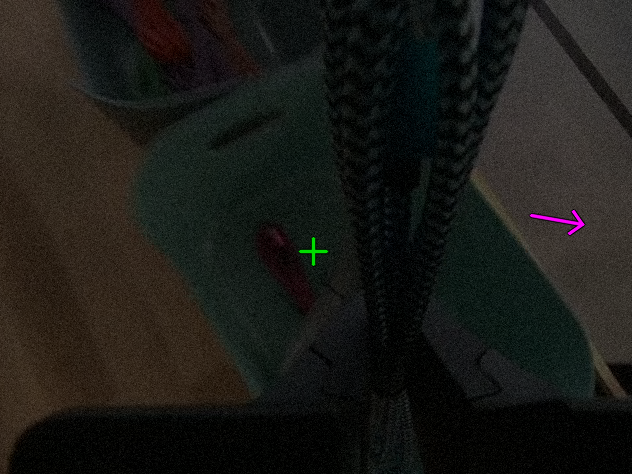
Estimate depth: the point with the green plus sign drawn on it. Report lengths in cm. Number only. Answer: 37
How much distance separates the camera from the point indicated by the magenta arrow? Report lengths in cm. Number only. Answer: 139
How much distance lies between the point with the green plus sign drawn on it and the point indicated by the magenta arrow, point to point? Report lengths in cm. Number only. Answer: 136
